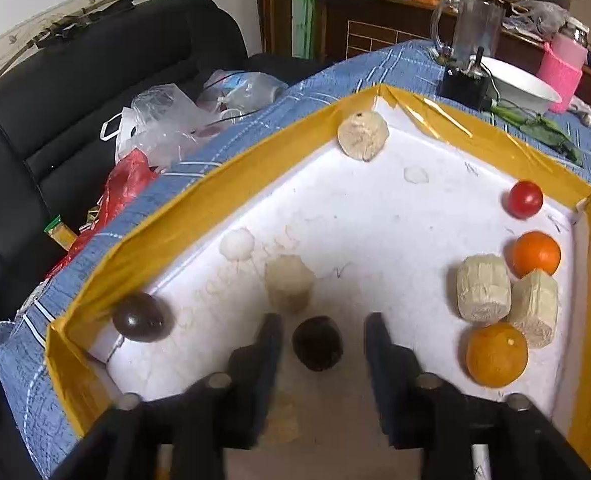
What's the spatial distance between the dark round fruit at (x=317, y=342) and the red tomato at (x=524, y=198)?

Roughly 7.3 in.

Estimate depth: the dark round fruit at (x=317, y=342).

Roughly 4.9 in.

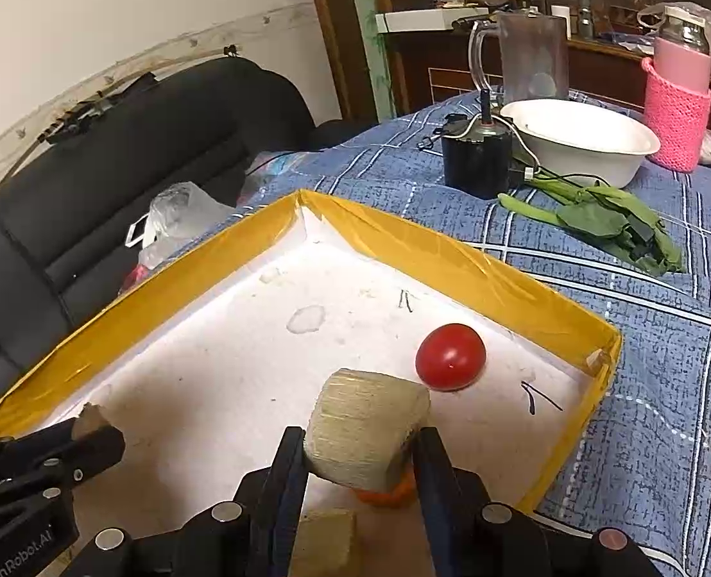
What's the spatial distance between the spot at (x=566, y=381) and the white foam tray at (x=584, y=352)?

Roughly 0.8 in.

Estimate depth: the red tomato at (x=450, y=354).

Roughly 6.5 in.

